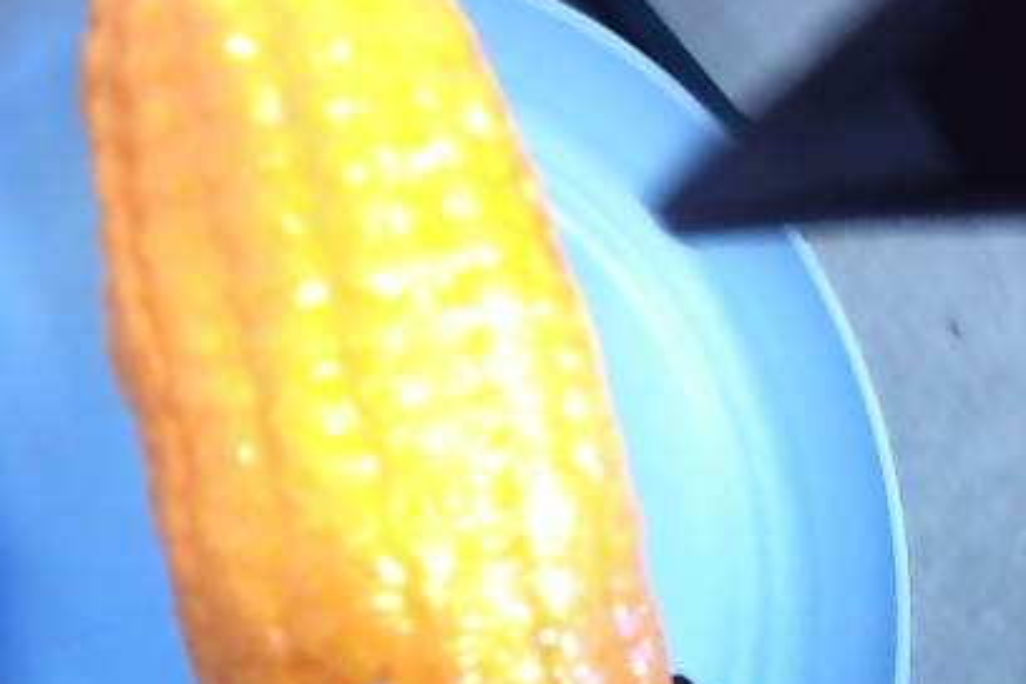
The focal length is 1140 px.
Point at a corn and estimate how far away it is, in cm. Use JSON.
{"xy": [383, 461], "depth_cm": 9.0}
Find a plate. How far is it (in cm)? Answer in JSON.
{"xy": [745, 562], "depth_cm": 32.0}
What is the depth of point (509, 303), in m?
0.10
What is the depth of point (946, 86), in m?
0.20
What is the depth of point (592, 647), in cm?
9.4
